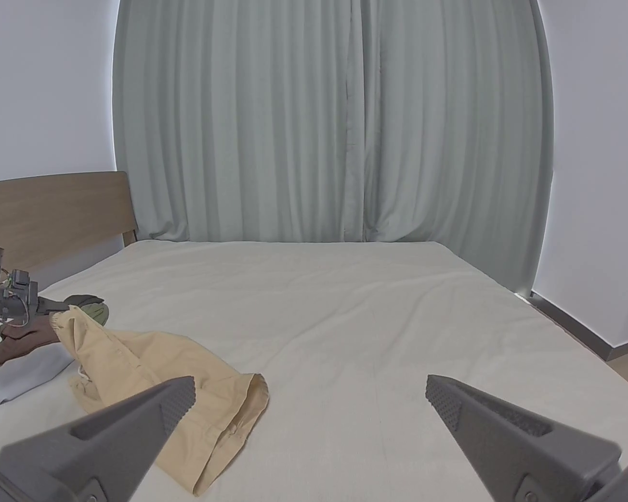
Relative to the camera, the spot at column 223, row 236 sits at a depth of 5 feet.
The spot at column 486, row 215 sits 4 feet from the camera.
Of the spot at column 307, row 400 and the spot at column 211, row 43, the one in front from the camera's view is the spot at column 307, row 400.
The spot at column 250, row 243 lies at roughly 5 feet from the camera.
Along the camera's viewing axis, the spot at column 342, row 178 is 5 feet out.
The spot at column 99, row 238 appears at a camera distance of 4 feet.
